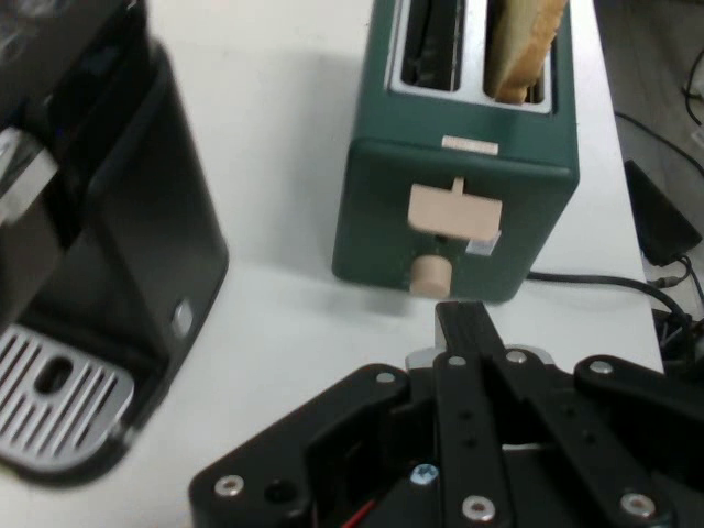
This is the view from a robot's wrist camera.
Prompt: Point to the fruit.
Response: I can't find the fruit in this picture.

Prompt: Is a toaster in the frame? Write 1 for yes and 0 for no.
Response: 1

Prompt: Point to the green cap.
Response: I'd need a view that shows the green cap, and this one doesn't.

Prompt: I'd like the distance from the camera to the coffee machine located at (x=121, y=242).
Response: 30.9 centimetres

